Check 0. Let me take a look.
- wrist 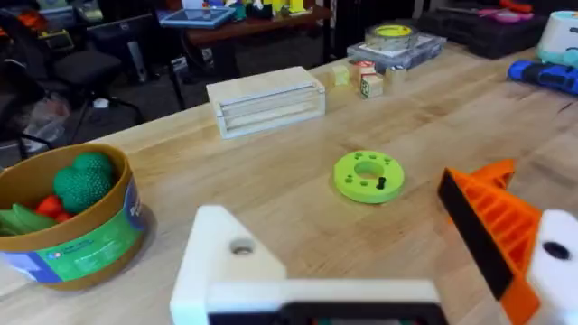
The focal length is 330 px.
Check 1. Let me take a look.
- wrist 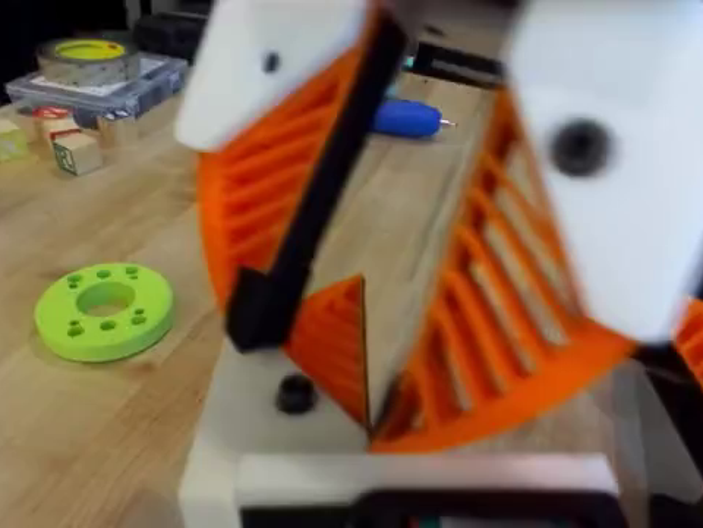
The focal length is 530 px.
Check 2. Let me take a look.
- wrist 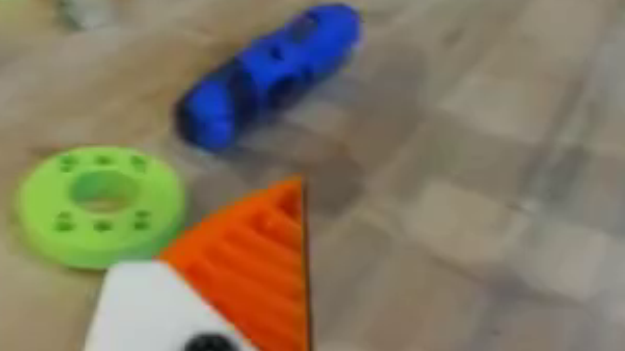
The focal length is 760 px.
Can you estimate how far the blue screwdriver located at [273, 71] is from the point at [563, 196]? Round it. 21 centimetres
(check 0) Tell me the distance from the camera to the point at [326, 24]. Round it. 270 centimetres
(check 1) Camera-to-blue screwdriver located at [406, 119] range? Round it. 68 centimetres
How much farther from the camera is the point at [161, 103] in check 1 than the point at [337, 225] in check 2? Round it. 27 centimetres
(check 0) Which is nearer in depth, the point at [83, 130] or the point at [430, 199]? the point at [430, 199]
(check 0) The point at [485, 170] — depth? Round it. 34 centimetres
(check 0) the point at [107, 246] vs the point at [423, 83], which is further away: the point at [423, 83]
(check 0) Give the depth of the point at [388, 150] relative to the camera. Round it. 48 centimetres
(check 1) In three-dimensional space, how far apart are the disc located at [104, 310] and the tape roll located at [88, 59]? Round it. 40 centimetres
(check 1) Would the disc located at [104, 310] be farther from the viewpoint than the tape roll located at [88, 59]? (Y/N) N
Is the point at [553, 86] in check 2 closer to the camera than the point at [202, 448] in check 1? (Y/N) N
